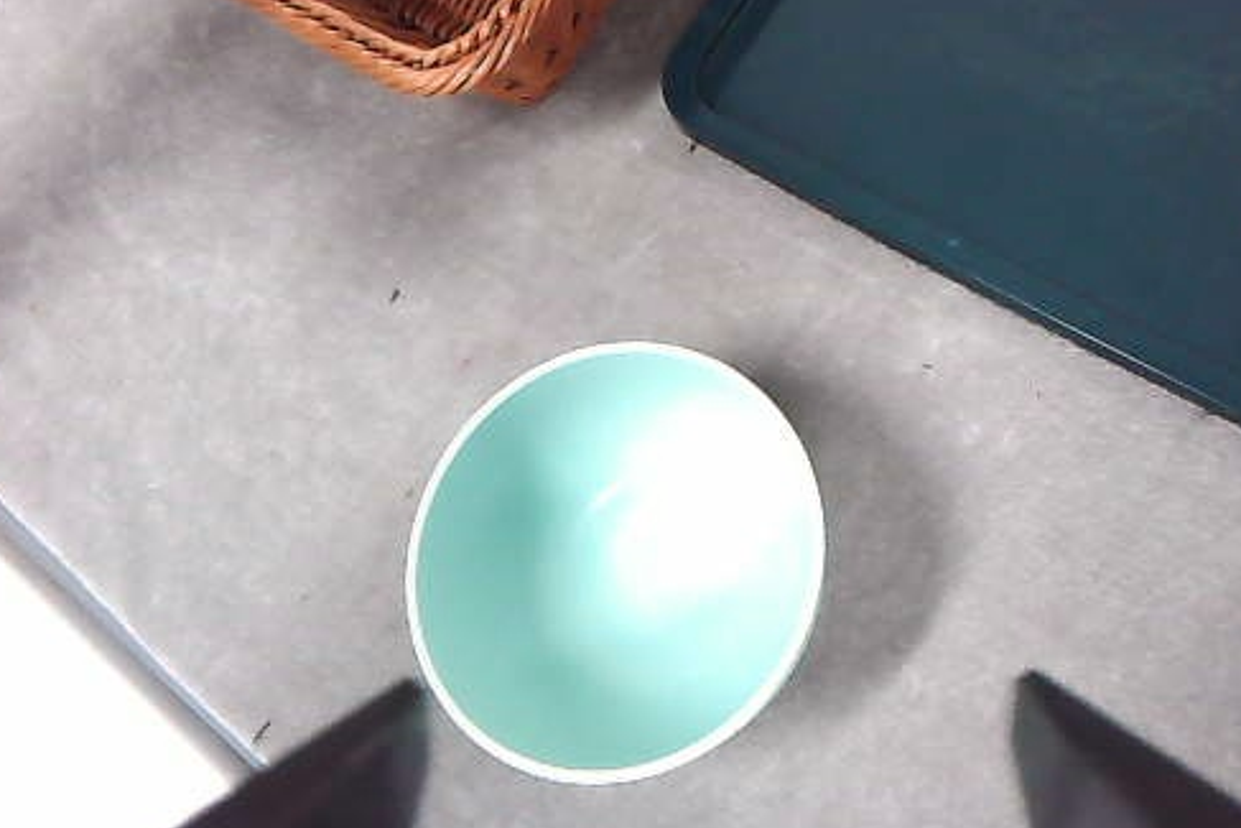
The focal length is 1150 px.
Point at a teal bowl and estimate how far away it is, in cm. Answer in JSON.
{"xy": [615, 579], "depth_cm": 36.7}
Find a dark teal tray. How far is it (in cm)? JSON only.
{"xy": [1176, 95], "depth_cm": 35.6}
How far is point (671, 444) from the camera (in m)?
0.371
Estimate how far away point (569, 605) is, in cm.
36.2
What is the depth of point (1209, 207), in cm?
34.3
